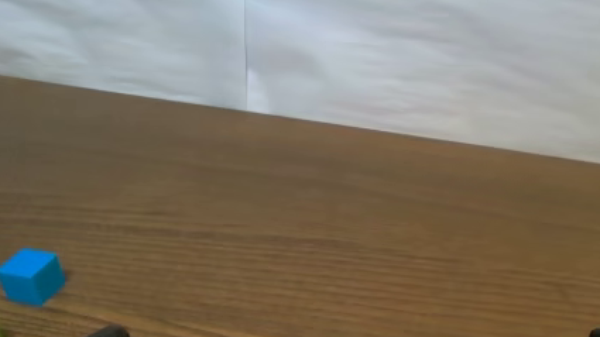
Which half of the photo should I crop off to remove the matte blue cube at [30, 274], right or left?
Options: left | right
left
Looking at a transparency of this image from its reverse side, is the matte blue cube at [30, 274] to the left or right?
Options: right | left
right
